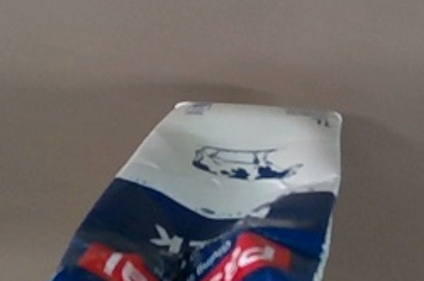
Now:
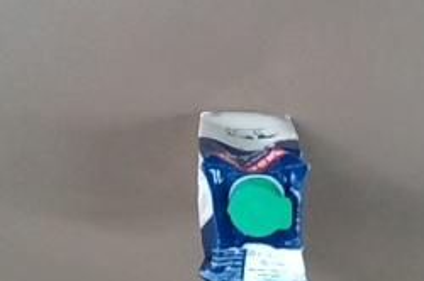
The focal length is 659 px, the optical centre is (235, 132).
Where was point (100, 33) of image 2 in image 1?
[112, 32]
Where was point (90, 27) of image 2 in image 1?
[95, 24]
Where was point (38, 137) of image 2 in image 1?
[13, 193]
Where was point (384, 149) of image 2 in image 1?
out of view
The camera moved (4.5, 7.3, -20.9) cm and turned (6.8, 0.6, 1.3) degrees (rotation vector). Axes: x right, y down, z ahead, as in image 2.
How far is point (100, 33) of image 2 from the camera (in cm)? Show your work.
In image 1: (112, 32)
Lens distortion: small
Without the rotation = (112, 32) rotated by (-6.8, -0.6, -1.3) degrees = (105, 114)
Parallax in y = 114 − 33 = 81 px
Pixels from centre = 114 − 132 = -18 px
Depth = (focal length × move down − pixels from centre × move ahead) / parallax = (659 × 7.3 − (-18) × (-20.9)) / 81 = (4810.7 − 376.2) / 81 = 4434.5 / 81 = 54.7 cm
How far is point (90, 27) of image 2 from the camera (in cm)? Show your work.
In image 1: (95, 24)
Lens distortion: small
Without the rotation = (95, 24) rotated by (-6.8, -0.6, -1.3) degrees = (88, 106)
Parallax in y = 106 − 27 = 79 px
Pixels from centre = 106 − 132 = -26 px
Depth = (focal length × move down − pixels from centre × move ahead) / parallax = (659 × 7.3 − (-26) × (-20.9)) / 79 = (4810.7 − 543.4) / 79 = 4267.3 / 79 = 54.0 cm
